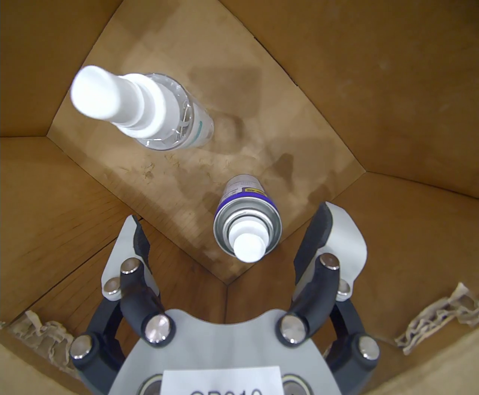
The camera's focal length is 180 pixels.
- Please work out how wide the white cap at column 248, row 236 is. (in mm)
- about 24 millimetres
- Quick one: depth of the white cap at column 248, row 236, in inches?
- about 4.2 inches
